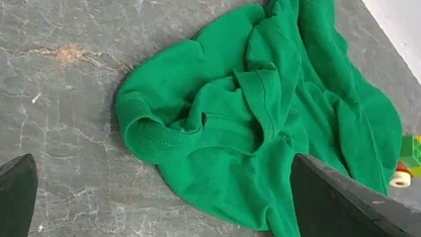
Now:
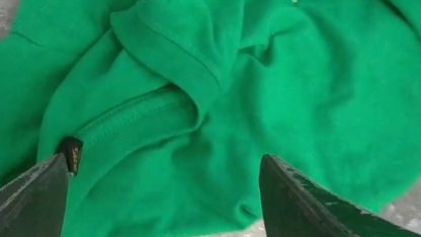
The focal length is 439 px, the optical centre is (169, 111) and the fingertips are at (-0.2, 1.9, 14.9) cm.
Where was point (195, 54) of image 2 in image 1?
[269, 114]
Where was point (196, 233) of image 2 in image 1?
[233, 217]
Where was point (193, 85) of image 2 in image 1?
[265, 127]
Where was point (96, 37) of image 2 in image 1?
[224, 75]
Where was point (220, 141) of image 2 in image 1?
[257, 172]
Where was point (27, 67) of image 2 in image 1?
[193, 64]
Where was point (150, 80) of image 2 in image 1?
[245, 112]
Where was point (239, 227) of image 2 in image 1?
[258, 225]
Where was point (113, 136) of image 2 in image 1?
[215, 130]
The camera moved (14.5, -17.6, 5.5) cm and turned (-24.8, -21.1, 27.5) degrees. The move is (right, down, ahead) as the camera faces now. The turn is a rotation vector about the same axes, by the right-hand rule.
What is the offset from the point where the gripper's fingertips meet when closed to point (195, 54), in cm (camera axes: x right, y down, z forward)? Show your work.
Match in image 1: (269, 114)
Lens distortion: small
Without the rotation = (269, 114) rotated by (24.8, 21.1, -27.5) degrees = (420, -214)
Shift in y = -214 − 54 = -268 px
Pixels from centre = -214 − 111 = -325 px
Depth = (focal length × move down − pixels from centre × move ahead) ÷ shift = (439 × (-17.6) − (-325) × 5.5) ÷ (-268) = (-7726.4 − (-1787.5)) ÷ (-268) = -5938.9 ÷ (-268) = 22.2 cm
Right of the camera = (x − centre x) × depth ÷ focal length = (195 − 169) × 22.2 ÷ 439 = 1.3 cm
Down from the camera = (y − centre y) × depth ÷ focal length = (54 − 111) × 22.2 ÷ 439 = -2.9 cm
Offset = (right, down, depth) − fingertips = (1.3, -2.9, 22.2) − (-0.2, 1.9, 14.9) = (1.5, -4.8, 7.3) cm
Is that point where the fingertips would close? no
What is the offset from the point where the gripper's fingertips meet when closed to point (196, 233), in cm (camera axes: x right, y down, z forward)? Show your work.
Match in image 1: (233, 217)
Lens distortion: small
Without the rotation = (233, 217) rotated by (24.8, 21.1, -27.5) degrees = (415, -62)
Shift in y = -62 − 233 = -295 px
Pixels from centre = -62 − 111 = -173 px
Depth = (focal length × move down − pixels from centre × move ahead) ÷ shift = (439 × (-17.6) − (-173) × 5.5) ÷ (-295) = (-7726.4 − (-951.5)) ÷ (-295) = -6774.9 ÷ (-295) = 23.0 cm
Right of the camera = (x − centre x) × depth ÷ focal length = (196 − 169) × 23.0 ÷ 439 = 1.4 cm
Down from the camera = (y − centre y) × depth ÷ focal length = (233 − 111) × 23.0 ÷ 439 = 6.4 cm
Offset = (right, down, depth) − fingertips = (1.4, 6.4, 23.0) − (-0.2, 1.9, 14.9) = (1.6, 4.5, 8.1) cm
Is that point where the fingertips would close? no
